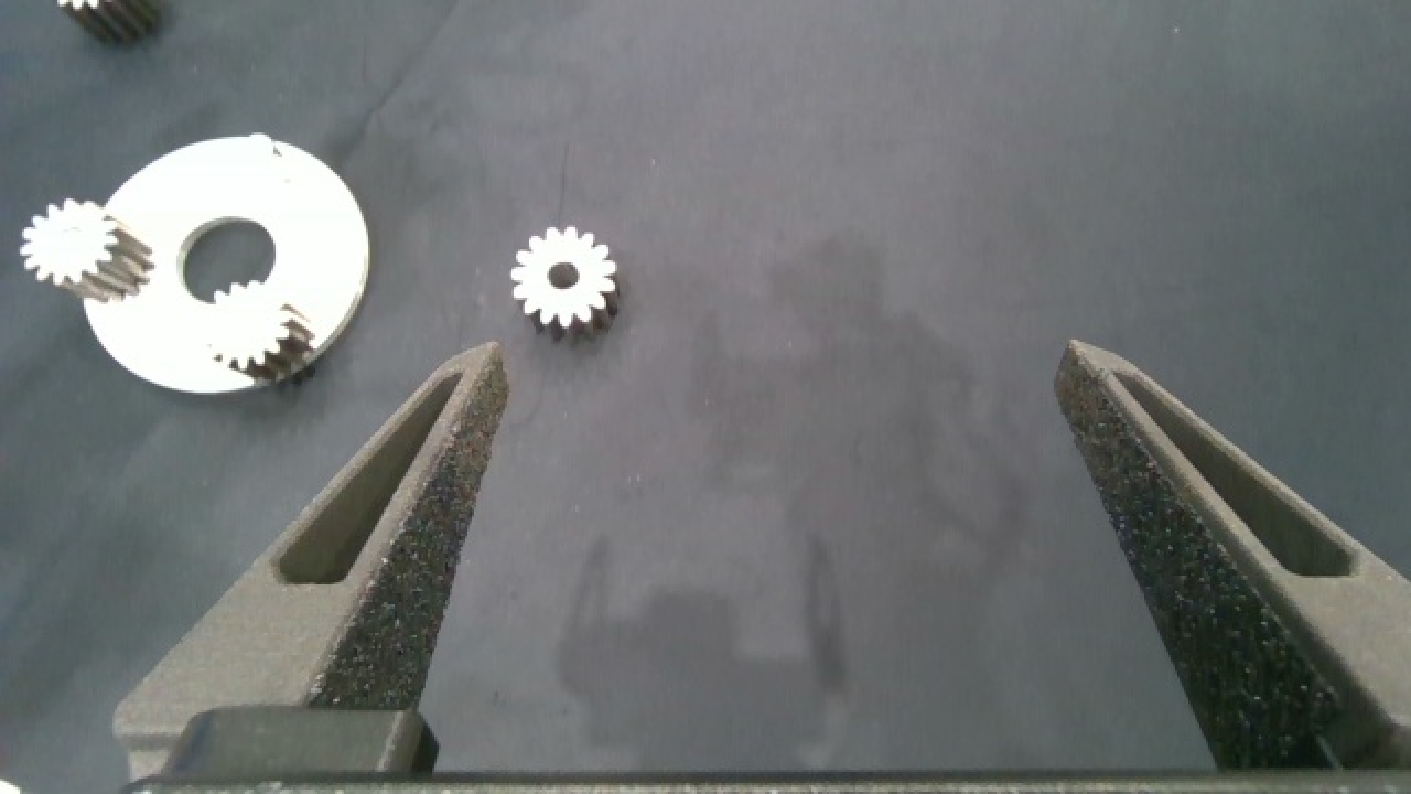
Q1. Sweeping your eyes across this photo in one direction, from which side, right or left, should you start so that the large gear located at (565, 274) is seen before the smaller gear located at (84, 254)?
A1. Right.

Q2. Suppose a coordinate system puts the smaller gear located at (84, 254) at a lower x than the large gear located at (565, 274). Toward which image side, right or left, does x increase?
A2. Right.

